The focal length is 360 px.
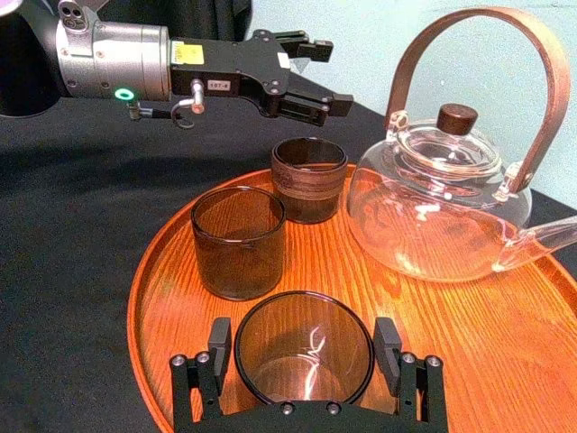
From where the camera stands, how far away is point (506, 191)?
0.245 m

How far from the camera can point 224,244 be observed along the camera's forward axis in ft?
0.787

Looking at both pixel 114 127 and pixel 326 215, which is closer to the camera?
pixel 326 215

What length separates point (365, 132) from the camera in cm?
54.4

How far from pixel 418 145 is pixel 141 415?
0.261 meters

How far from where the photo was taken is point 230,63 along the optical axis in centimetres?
30.1

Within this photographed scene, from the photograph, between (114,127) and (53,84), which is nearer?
(53,84)

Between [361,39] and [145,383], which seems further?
[361,39]

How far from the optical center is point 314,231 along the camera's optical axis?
0.336 meters

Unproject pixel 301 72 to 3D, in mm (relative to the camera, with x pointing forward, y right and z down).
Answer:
(794, 25, -335)

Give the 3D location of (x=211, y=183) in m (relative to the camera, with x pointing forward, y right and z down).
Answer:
(0.405, -0.090, -0.044)

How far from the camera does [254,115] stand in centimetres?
57.6

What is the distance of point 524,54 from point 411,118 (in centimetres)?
17.8

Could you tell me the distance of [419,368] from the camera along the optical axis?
14.9cm

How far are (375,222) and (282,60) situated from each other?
6.47 inches

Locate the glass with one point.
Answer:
(304,346)

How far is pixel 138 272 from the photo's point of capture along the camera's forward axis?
0.884 feet

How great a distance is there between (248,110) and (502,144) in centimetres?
38.1
